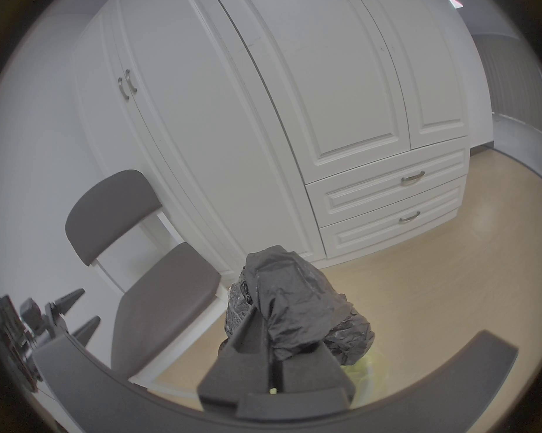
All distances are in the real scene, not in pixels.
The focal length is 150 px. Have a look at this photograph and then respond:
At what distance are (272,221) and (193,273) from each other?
1.047 ft

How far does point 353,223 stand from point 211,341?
2.732ft

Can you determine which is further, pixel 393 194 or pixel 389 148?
pixel 393 194

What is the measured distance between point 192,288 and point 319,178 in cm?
45.6

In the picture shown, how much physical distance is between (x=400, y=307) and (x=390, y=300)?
0.04 meters

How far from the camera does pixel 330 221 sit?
539 millimetres

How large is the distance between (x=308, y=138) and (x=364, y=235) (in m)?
0.45

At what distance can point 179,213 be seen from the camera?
55.8cm

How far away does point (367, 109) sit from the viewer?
0.33 metres

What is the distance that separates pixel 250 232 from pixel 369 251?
552mm

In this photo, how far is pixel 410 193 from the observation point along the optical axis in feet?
1.47

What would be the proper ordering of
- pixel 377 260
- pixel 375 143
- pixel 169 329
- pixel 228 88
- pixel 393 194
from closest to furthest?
1. pixel 169 329
2. pixel 228 88
3. pixel 375 143
4. pixel 393 194
5. pixel 377 260

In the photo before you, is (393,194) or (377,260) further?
(377,260)

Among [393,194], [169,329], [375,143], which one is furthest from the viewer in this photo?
[393,194]

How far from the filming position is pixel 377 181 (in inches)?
17.35

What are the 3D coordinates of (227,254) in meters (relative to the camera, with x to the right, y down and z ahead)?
(-0.200, 0.175, 0.669)

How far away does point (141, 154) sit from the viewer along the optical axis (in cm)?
42.6

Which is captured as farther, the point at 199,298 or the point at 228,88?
the point at 228,88

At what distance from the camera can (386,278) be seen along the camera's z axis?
1.682 ft

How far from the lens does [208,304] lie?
0.27 meters

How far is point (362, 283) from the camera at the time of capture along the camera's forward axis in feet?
1.80

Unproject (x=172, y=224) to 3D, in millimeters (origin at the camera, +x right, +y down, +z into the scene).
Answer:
(-428, 34, 590)

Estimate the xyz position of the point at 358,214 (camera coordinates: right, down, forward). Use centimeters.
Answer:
(32.4, -0.7, 51.4)
